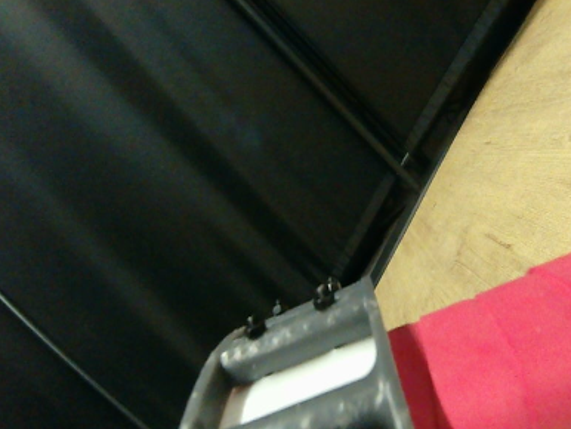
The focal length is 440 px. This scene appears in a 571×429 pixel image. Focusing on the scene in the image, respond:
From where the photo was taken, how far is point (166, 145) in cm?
55.4

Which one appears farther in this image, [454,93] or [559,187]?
[454,93]

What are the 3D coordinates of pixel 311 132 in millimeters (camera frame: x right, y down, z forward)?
(33, -101, 543)

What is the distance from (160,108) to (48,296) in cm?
27.5

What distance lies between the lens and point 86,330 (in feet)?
1.892

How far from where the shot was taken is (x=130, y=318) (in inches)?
22.65

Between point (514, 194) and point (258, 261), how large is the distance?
13.04 inches

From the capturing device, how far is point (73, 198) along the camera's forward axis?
22.18 inches

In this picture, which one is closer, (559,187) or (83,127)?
(559,187)

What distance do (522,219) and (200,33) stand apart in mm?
423

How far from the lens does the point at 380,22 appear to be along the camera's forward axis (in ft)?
1.685

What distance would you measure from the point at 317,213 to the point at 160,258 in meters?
0.208

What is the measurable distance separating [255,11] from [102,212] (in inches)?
12.18

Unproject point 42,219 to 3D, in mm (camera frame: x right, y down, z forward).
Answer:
(-299, 8, 566)

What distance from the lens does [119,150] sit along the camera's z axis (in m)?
0.556

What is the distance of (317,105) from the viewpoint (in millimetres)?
540

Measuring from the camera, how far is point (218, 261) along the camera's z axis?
56.9 cm

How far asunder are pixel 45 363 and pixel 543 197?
1.942ft

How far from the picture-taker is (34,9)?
1.803ft

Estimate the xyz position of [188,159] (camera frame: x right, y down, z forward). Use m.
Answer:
(-0.120, -0.068, 0.555)
